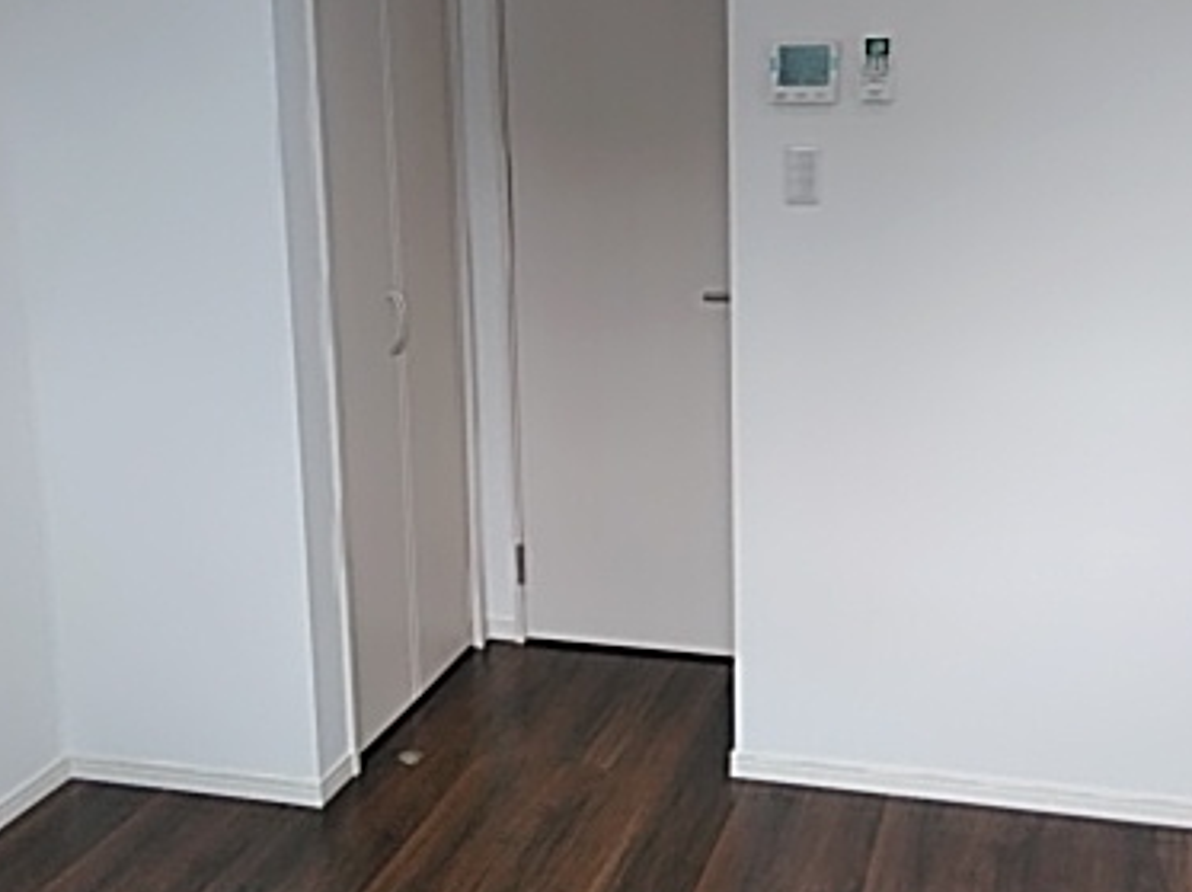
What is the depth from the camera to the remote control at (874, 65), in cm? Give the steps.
Edges: (876, 35), (876, 103)
Real span across the view ≈ 13.3 cm
Apparent span = 103 - 35 = 68 px
Focal length ≈ 1590 px
Depth = focal length · real span / apparent span = 1590 · 13.3 / 68 = 311.0 cm
